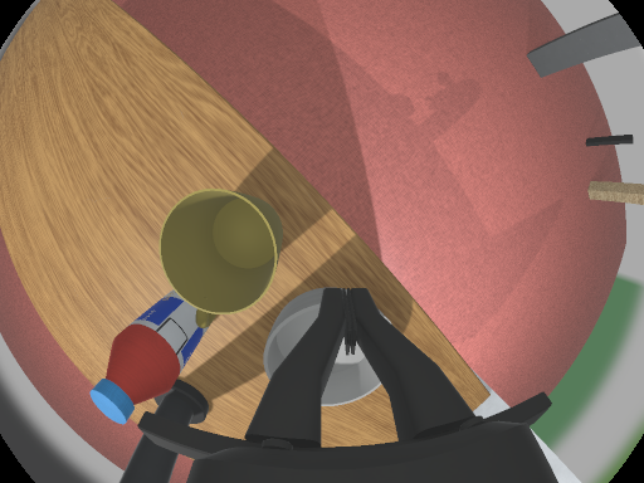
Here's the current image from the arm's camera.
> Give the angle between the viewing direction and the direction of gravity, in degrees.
Roughly 11°.
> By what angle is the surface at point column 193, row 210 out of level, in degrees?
Roughly 89°.
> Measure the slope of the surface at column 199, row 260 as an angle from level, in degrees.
Roughly 88°.
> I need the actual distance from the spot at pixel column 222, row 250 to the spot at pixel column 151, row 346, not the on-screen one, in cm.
Roughly 12 centimetres.
